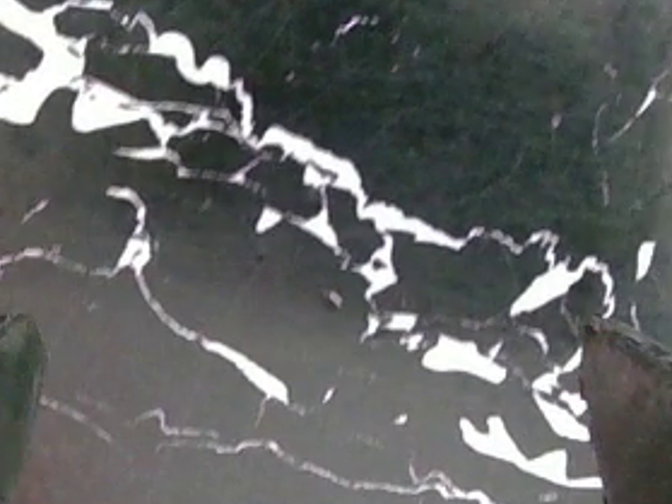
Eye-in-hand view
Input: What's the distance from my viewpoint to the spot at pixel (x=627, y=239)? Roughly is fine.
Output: 6 inches
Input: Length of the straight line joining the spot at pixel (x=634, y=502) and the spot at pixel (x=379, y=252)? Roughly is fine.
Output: 2 inches
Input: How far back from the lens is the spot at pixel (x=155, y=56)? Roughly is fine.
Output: 6 inches
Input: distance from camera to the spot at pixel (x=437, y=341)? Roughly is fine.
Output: 7 inches
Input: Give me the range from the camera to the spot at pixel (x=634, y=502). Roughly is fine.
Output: 5 inches
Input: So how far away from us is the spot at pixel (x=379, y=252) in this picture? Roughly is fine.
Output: 6 inches
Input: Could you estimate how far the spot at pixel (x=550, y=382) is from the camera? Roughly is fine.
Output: 7 inches
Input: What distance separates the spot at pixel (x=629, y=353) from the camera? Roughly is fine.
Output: 5 inches
